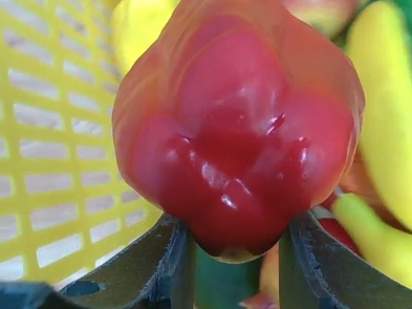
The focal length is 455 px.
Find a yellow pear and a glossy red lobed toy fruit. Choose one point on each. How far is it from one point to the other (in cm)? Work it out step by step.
Yellow pear: pixel (143, 11), depth ≈ 25.7 cm
Glossy red lobed toy fruit: pixel (237, 117), depth ≈ 11.4 cm
Gap across the image ≈ 8.9 cm
Depth gap = 25.7 - 11.4 = 14.3 cm
Distance = √(gap across the image² + depth gap²) = √(8.9² + 14.3²) = 16.8 cm
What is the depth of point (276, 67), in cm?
11.9
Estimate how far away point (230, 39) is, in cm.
11.7
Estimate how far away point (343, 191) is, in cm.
24.6
